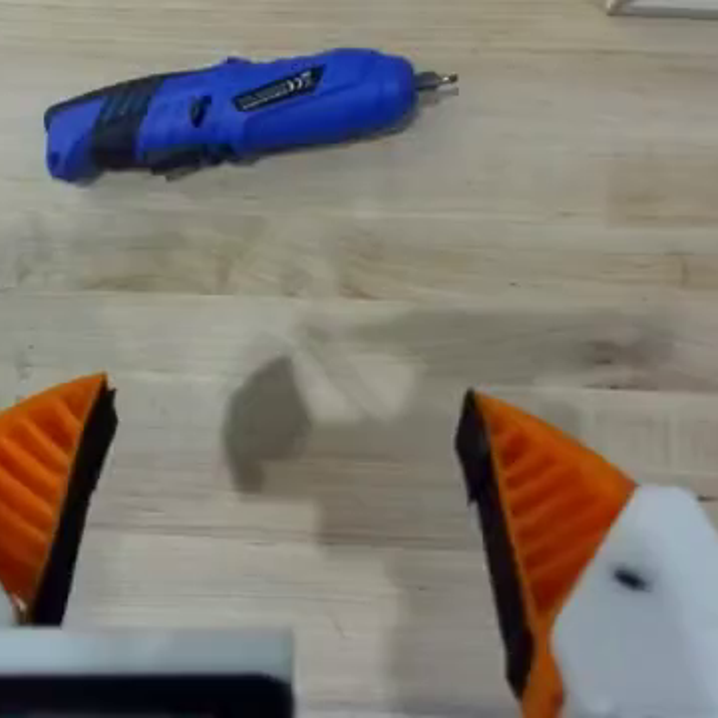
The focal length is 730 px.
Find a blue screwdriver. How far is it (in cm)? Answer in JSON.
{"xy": [226, 110], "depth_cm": 38.6}
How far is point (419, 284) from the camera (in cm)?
41.5
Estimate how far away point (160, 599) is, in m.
0.411
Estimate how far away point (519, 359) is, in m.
0.409
